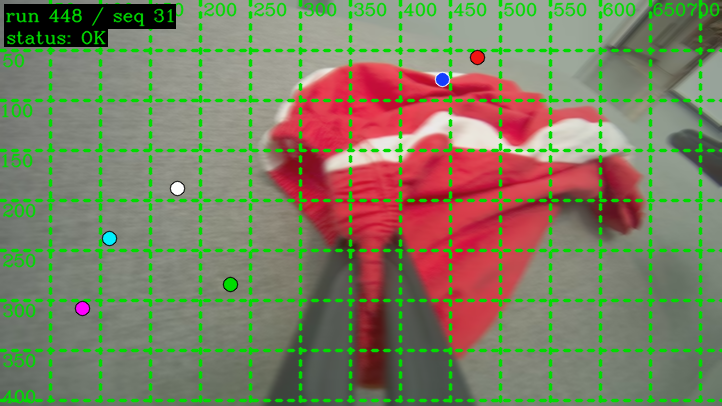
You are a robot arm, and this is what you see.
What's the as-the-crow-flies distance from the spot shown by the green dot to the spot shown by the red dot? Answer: 407 mm
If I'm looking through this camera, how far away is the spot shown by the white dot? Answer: 129 mm
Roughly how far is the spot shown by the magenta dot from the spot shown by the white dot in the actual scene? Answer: 58 mm
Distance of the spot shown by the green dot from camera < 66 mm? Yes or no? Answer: No
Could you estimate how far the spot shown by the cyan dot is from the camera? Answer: 109 mm
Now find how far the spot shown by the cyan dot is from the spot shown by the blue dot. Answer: 228 mm
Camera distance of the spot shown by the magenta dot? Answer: 95 mm
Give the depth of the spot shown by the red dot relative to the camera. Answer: 375 mm
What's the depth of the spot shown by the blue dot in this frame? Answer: 218 mm
